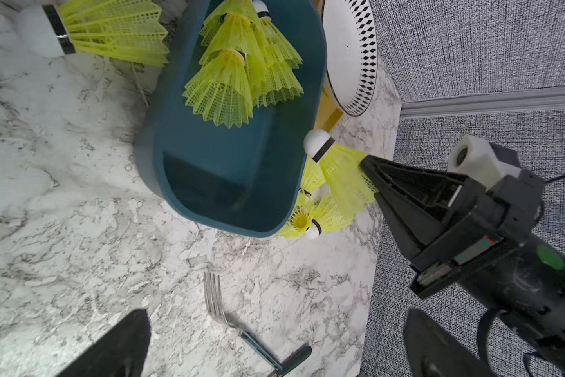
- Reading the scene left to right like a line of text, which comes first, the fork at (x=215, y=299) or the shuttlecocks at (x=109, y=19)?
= the shuttlecocks
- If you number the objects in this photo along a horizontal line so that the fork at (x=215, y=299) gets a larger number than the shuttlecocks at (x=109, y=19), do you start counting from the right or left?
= left
